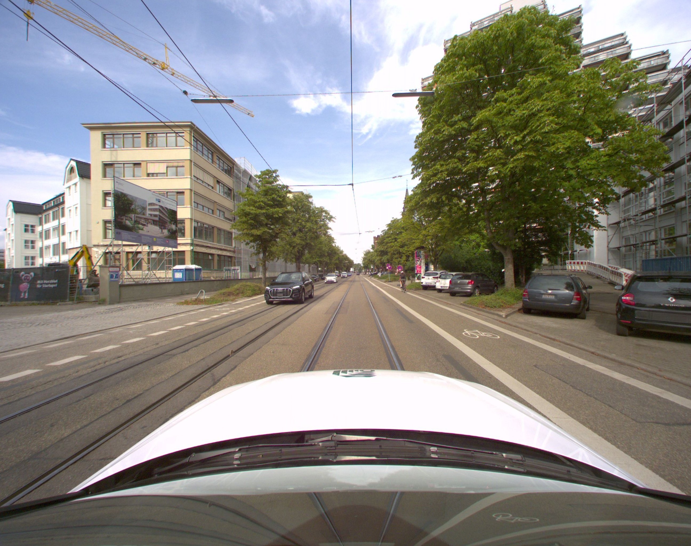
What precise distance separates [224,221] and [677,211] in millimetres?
48860

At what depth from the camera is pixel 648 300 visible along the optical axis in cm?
571

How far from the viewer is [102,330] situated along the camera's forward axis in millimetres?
7901

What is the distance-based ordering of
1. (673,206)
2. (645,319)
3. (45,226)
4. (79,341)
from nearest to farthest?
(645,319), (79,341), (673,206), (45,226)

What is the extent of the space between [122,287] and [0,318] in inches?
189

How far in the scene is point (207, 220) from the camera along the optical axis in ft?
124

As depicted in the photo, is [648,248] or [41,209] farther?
[41,209]

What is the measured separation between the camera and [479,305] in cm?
1047

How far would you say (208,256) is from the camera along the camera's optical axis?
3833 centimetres

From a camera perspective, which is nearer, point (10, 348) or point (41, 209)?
point (10, 348)

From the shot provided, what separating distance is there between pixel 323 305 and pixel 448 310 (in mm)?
5481

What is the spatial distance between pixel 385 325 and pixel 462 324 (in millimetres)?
2307

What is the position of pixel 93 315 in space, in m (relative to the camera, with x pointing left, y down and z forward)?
(10.32, 1.74, 10.41)

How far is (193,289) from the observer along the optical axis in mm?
20244

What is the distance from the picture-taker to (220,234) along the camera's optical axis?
4181 cm

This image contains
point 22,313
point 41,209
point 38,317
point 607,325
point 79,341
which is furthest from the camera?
point 41,209

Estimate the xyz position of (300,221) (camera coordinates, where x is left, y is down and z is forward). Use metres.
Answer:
(6.69, -6.64, 34.93)

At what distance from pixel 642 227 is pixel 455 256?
15541 mm

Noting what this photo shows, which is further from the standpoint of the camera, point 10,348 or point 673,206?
point 673,206

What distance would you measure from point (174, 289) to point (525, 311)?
2052cm

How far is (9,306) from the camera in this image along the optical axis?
44.4 ft

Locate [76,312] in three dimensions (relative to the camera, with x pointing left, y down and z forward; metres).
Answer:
(11.64, 1.71, 11.00)

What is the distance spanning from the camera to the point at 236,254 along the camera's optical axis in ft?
154
